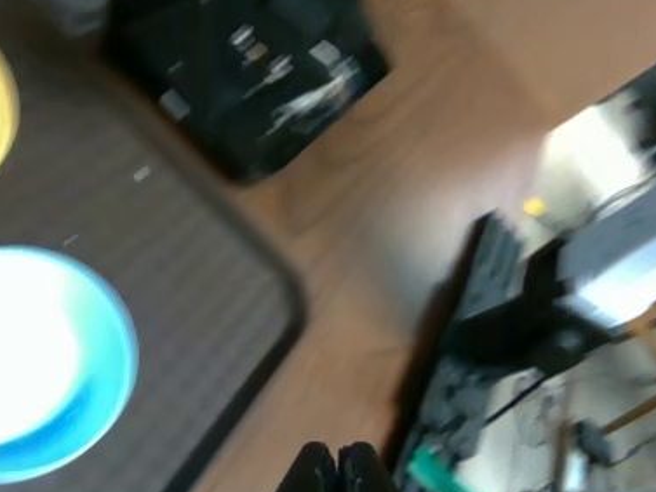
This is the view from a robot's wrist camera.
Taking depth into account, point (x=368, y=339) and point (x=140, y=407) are 8 inches apart.
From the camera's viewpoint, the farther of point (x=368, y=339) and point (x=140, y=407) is point (x=368, y=339).
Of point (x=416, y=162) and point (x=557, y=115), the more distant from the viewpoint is point (x=557, y=115).
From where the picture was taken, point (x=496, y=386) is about 22 inches away.
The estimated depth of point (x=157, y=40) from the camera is 19 inches.
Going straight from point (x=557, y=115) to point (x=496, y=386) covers 21 inches.
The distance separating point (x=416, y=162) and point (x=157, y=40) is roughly 12 inches.
